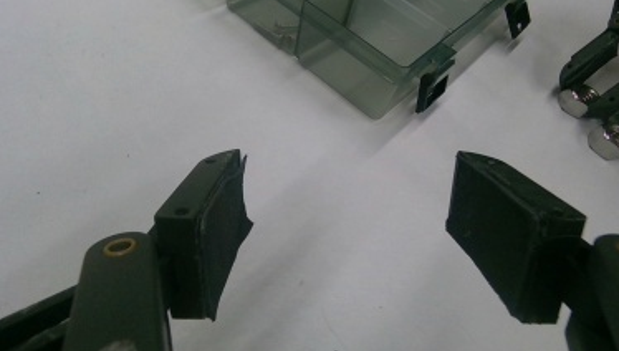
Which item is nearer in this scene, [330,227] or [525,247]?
[525,247]

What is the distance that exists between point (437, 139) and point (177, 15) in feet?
0.57

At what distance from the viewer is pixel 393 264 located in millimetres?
161

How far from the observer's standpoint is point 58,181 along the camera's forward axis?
15.3cm

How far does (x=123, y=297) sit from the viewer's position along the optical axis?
5.7 cm

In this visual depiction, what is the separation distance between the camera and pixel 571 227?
0.07 m

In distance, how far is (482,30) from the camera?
0.856 ft

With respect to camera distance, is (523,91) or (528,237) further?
(523,91)

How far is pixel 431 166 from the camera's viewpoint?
7.60 inches

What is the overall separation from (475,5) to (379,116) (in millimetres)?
97

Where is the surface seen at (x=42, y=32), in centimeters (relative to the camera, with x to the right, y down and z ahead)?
(-14.5, -7.8, 19.3)

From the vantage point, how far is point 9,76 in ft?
0.57

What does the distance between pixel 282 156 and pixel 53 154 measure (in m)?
0.10

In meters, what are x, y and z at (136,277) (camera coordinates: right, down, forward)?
(-0.030, 0.017, 0.062)

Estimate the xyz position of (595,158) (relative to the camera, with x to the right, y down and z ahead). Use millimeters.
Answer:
(176, -11, 219)

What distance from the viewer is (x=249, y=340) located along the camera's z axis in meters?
0.14

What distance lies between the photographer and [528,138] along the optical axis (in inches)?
8.58

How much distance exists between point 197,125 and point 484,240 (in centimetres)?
14.2

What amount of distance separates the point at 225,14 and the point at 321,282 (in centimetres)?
17.5

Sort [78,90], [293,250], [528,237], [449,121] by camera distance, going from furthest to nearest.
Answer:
1. [449,121]
2. [78,90]
3. [293,250]
4. [528,237]

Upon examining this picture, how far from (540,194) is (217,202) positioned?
0.07 m

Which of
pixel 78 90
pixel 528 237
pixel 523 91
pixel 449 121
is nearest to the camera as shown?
pixel 528 237

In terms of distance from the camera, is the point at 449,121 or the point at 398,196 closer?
the point at 398,196
